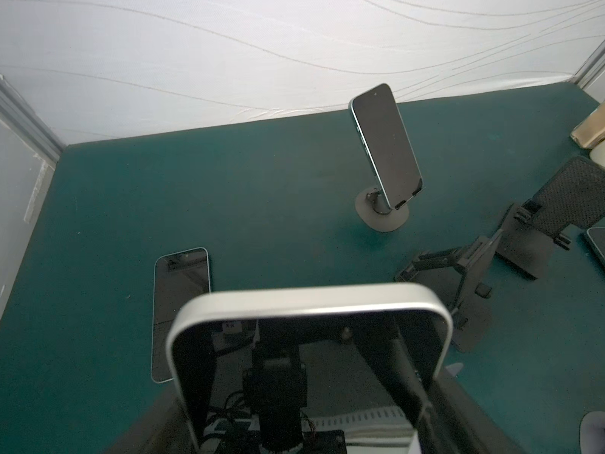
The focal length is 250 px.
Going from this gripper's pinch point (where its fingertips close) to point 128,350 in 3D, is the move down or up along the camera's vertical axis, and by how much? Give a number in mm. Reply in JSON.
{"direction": "down", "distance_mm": 91}

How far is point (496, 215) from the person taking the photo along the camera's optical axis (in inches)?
16.09

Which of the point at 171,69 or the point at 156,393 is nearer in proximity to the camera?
the point at 156,393

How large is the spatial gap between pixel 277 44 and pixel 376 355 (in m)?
0.488

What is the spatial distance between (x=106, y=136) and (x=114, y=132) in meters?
0.019

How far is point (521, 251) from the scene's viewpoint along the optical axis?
0.369 m

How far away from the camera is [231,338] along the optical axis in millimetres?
60

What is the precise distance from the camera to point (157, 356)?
308 millimetres

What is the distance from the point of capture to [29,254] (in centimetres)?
37.5

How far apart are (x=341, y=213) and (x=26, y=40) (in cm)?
51.5

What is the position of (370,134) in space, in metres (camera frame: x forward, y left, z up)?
(0.317, -0.086, 0.110)

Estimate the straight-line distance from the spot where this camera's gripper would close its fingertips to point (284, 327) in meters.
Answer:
0.045

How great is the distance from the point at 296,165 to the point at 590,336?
0.466 metres

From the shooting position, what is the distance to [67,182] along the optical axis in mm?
441

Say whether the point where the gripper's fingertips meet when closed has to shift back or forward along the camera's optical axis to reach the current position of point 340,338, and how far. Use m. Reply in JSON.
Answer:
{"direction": "back", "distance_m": 0.034}

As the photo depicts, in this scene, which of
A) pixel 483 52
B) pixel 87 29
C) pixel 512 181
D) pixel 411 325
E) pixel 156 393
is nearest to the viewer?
pixel 411 325

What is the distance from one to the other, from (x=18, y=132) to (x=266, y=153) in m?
0.423

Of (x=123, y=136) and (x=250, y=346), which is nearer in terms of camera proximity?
(x=250, y=346)

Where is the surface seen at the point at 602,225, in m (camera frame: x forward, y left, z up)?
(0.398, -0.479, 0.003)

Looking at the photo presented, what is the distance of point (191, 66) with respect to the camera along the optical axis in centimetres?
42.9

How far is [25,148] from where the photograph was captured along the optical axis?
0.449 metres

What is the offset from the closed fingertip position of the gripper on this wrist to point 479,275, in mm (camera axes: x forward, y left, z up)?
(185, -196, -2)

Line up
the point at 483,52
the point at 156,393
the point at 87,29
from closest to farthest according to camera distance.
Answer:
1. the point at 156,393
2. the point at 87,29
3. the point at 483,52

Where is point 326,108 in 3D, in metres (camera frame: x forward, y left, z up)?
(0.547, -0.054, 0.243)

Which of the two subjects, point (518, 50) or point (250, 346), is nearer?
point (250, 346)

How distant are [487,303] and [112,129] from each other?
0.693 meters

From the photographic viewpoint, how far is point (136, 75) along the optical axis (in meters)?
0.424
